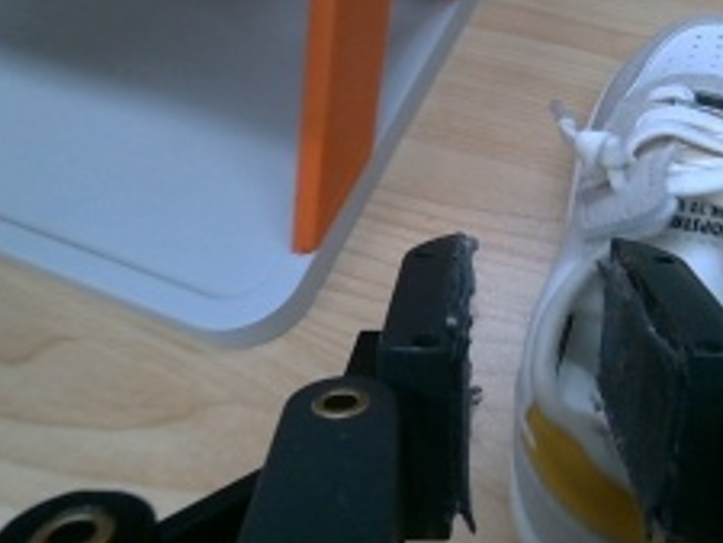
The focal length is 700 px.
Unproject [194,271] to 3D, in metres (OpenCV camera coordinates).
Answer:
(-0.046, 0.000, 0.207)

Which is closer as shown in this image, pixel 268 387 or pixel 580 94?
pixel 268 387

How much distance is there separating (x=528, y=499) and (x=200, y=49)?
0.184 metres

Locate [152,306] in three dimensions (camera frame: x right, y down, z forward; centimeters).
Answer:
(-5.6, 1.0, 20.3)

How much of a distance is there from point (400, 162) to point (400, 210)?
1.8 centimetres

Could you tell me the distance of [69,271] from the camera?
0.707 ft

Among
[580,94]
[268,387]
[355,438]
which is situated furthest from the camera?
[580,94]

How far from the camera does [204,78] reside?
242 mm

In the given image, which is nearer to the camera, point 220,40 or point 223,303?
point 223,303

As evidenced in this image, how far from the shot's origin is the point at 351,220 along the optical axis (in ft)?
0.698

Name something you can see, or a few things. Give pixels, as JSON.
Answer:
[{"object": "shoe", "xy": [718, 130]}]

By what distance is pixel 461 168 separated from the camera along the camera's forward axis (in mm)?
218

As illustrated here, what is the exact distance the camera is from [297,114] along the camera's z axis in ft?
0.743

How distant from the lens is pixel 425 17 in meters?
0.237

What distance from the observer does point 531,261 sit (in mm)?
198

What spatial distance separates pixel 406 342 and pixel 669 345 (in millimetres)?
30

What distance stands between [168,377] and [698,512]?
0.522ft

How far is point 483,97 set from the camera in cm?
22.9
